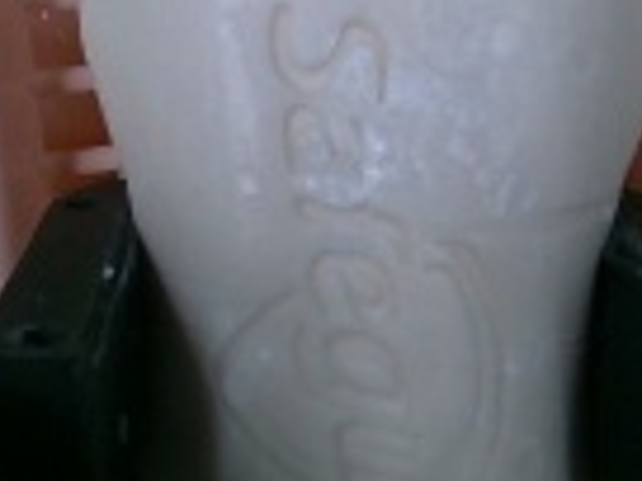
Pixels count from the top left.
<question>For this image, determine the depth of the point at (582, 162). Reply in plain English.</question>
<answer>Roughly 7.8 centimetres from the viewpoint.</answer>
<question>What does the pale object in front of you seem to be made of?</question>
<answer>It looks like it is made of soap, with a smooth, slightly waxy surface.</answer>
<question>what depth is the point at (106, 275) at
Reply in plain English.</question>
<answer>Maybe 7.8 centimetres.</answer>
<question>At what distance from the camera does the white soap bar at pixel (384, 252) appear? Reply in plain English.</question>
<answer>I'd estimate 7.4 centimetres.</answer>
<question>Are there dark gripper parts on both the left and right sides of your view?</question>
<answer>Yes, on both sides.</answer>
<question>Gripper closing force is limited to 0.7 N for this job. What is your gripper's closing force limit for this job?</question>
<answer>0.7 N</answer>
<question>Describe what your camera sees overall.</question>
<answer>A pale, whitish object with engraved lettering and curved lines fills most of the view, narrowing toward the bottom. Dark gripper fingers are on either side of it, and something reddish-pink with lighter bars shows behind it at the upper left. The picture is rather blurry.</answer>
